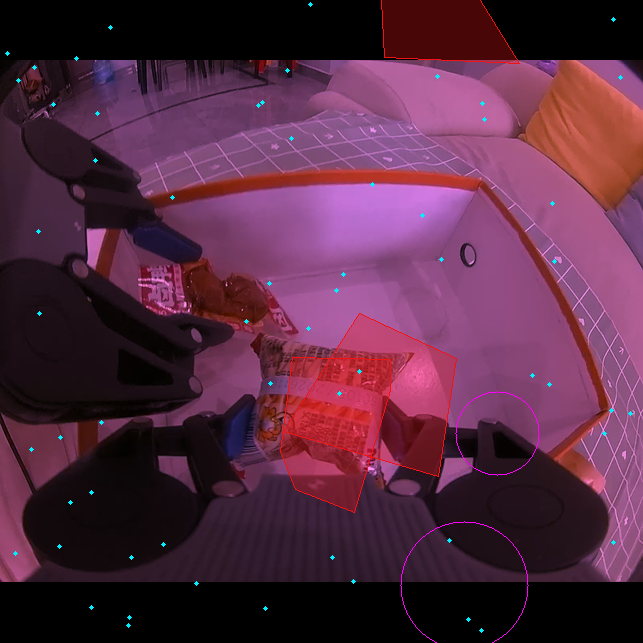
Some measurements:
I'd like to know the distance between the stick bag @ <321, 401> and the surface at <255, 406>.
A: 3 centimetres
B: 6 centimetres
A
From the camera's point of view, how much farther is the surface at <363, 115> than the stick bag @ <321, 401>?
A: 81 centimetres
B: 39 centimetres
B
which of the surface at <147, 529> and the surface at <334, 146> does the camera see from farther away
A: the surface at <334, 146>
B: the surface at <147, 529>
A
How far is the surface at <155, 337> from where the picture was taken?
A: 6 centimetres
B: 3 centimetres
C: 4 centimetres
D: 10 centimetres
D
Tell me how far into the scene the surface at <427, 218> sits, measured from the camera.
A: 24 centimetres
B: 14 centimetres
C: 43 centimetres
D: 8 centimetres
A
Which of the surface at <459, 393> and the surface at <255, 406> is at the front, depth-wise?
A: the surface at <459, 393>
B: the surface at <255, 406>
B
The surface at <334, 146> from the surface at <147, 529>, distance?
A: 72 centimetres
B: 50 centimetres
B
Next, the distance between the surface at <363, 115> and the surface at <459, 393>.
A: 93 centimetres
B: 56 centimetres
B
